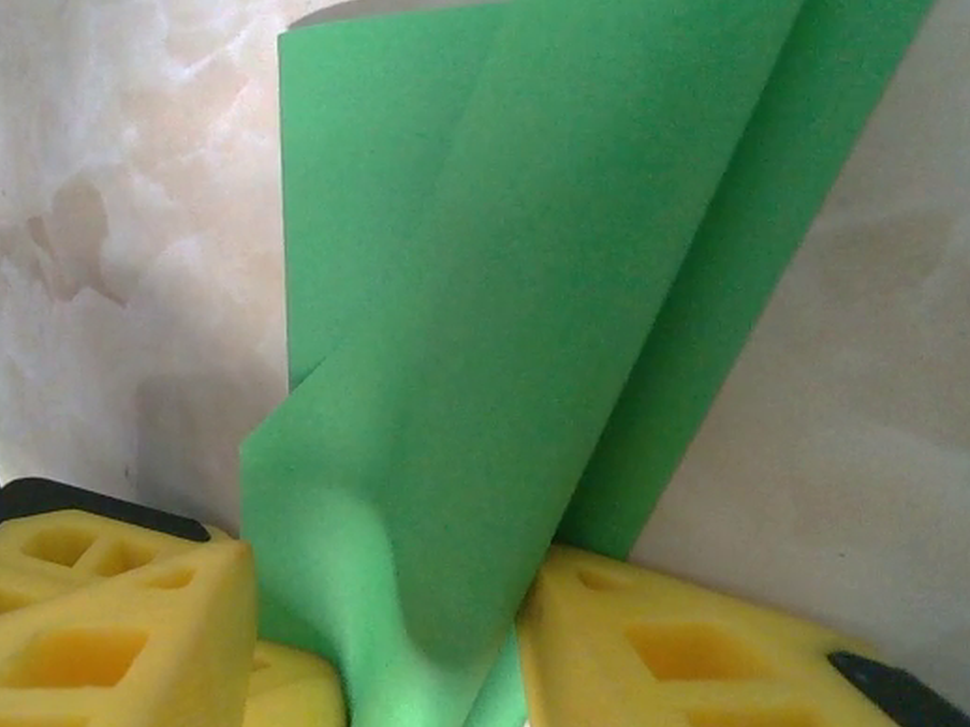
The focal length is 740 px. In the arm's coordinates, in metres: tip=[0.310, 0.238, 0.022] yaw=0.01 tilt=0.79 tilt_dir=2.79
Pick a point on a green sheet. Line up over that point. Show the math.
Green sheet: pixel (405, 508)
Going straight down, the gripper lands at: (397, 574)
Error right in the picture ≈ 0.000 m
Error up in the picture ≈ 0.009 m
Picture right, in the arm's axes = (cos(yaw), sin(yaw)) = (cos(0.01), sin(0.01)) = (1.000, 0.010)
Picture up, in the arm's axes = (-sin(yaw), cos(yaw)) = (-0.010, 1.000)
Move = error right · picture right + error up · picture up = 0.000 · (1.000, 0.010) + 0.009 · (-0.010, 1.000) = (0.000, 0.009) m
Goal = tip + move = (0.310, 0.238) + (0.000, 0.009) = (0.310, 0.247) m
Length of the move = √(0.000² + 0.009²) = 0.009 m
Lined up before the move (within 0.02 m)? 0.009 < 0.02, so yes
